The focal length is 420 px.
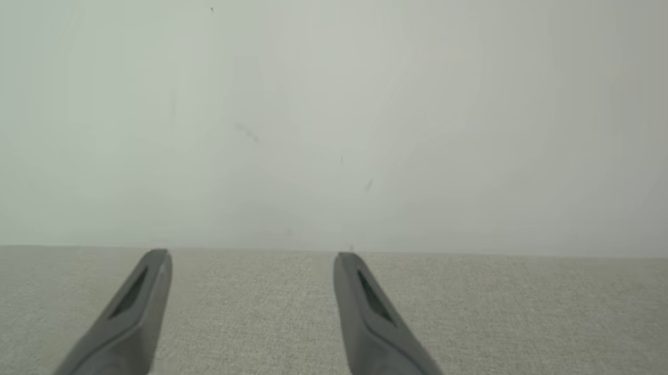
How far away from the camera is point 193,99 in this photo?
548 millimetres

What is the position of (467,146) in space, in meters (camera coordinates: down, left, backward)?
(-0.047, -0.154, -0.531)

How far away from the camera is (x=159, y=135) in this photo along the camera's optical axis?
1.887 feet

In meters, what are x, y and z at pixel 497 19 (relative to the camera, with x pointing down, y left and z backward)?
(-0.176, -0.168, -0.476)

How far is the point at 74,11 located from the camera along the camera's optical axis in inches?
20.56

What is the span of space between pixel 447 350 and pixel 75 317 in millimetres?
263

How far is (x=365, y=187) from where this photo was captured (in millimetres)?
567

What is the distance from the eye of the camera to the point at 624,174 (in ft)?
1.71

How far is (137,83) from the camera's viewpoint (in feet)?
1.80

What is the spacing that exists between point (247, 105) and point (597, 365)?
44.3 centimetres

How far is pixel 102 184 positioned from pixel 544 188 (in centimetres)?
62.4

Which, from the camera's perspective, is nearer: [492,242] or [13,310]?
[13,310]

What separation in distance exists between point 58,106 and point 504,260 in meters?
0.63

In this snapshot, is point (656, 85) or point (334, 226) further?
point (334, 226)

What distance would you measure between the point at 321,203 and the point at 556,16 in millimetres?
333

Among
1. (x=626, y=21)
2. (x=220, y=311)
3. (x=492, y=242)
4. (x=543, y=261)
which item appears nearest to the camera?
(x=220, y=311)

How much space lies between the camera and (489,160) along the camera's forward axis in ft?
1.75

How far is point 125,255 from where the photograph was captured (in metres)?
0.40

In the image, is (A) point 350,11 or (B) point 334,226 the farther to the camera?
(B) point 334,226

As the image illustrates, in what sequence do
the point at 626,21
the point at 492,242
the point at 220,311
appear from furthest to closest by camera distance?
the point at 492,242 > the point at 626,21 > the point at 220,311

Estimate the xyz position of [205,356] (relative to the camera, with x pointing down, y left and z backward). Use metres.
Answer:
(0.106, 0.079, -0.244)

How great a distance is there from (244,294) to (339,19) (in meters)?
0.34

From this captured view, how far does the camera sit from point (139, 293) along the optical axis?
8.3 cm
